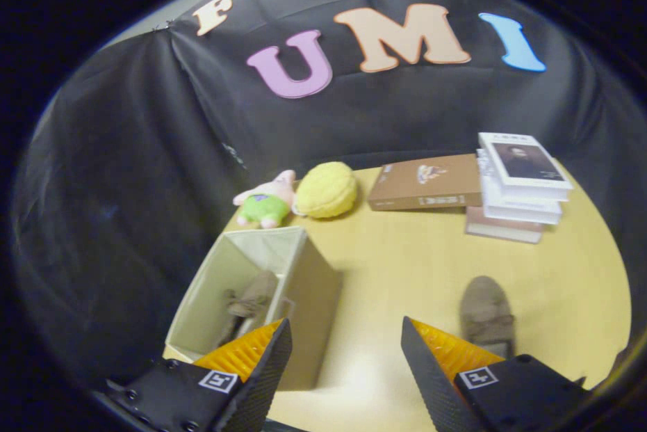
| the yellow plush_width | 0.150 meters. |
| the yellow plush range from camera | 0.536 meters. |
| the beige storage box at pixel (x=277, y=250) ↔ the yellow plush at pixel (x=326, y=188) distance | 0.231 meters. |
